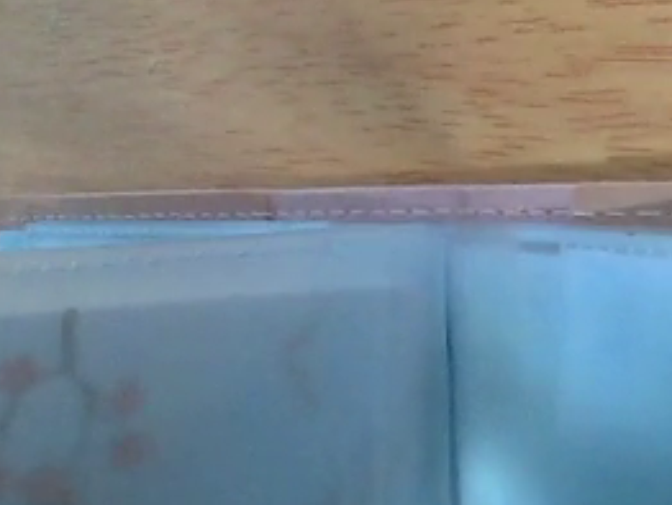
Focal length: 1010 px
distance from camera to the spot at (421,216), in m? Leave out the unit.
0.109

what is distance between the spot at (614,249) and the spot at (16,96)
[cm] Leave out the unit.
10.6

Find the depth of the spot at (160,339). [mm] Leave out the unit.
80

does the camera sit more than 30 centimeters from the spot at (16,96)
nope

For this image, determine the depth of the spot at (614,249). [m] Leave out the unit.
0.087

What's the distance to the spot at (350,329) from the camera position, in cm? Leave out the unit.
9.4

